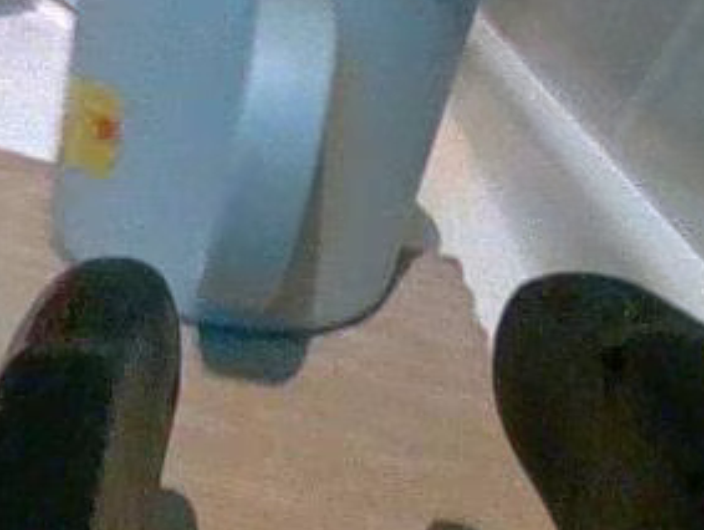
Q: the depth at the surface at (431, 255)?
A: Approximately 24.9 cm.
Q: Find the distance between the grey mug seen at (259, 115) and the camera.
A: Estimated at 14.3 cm.
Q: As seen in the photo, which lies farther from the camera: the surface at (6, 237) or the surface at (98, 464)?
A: The surface at (6, 237) is farther.
